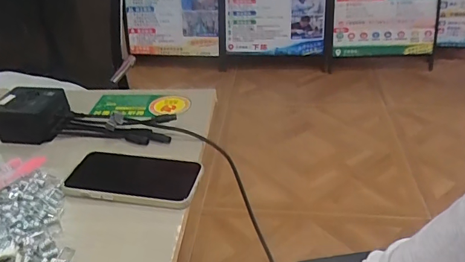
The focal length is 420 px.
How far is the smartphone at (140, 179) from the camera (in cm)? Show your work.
Edge pixels: (70, 174), (195, 187)
True span parallel to the image plane ≈ 14.4 cm
Apparent span = sqrt((195 - 70)^2 + (187 - 174)^2) = 126 px
Depth = focal length * true span / apparent span = 420 * 14.4 / 126 = 48.0 cm
